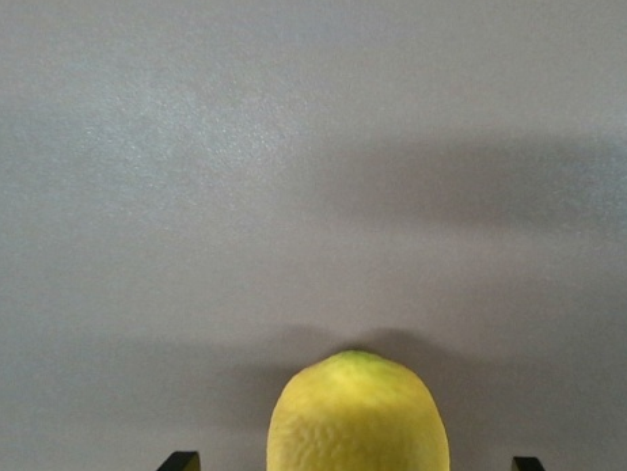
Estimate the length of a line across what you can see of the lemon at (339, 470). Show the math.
Real span ~ 6.0 cm
Endpoints: (266, 470), (449, 470)
Span in pixels = 449 - 266 = 183 px
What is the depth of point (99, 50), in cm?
18.2
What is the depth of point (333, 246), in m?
0.199
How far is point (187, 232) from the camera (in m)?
0.197
